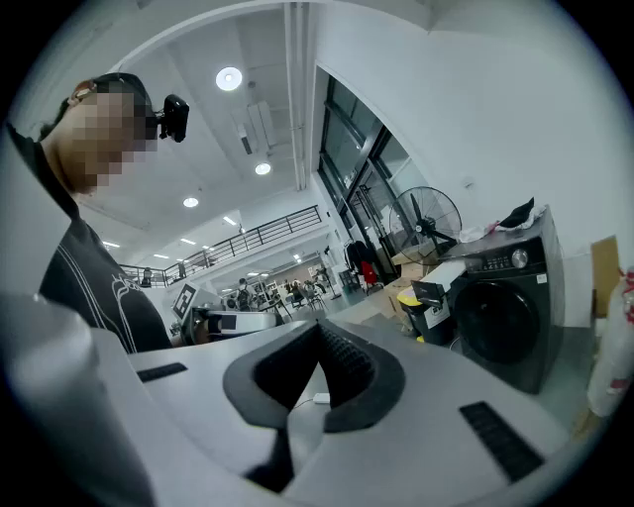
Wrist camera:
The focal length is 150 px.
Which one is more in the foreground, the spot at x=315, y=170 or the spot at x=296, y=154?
The closer one is the spot at x=296, y=154.
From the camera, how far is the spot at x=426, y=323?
Around 3.3 ft.
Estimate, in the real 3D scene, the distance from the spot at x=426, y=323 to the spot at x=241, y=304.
Somewhere around 13.0 ft.
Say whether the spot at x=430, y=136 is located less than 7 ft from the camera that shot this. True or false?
True.
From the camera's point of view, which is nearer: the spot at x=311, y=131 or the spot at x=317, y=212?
the spot at x=311, y=131
